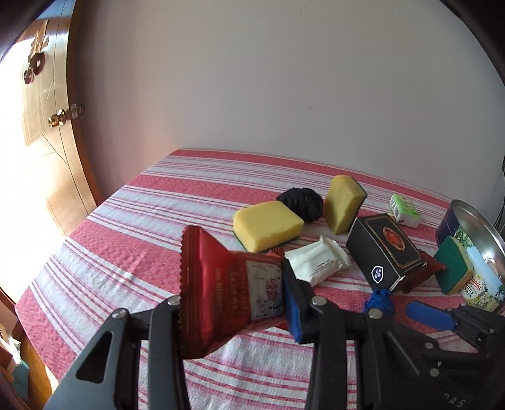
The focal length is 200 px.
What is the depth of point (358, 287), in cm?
17.4
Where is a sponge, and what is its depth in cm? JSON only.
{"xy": [264, 225], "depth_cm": 20.8}
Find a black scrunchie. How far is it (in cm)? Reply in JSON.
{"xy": [304, 201], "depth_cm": 24.1}
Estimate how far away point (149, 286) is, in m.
0.173
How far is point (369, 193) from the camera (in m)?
0.336
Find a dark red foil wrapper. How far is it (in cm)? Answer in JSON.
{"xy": [216, 308], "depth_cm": 7.7}
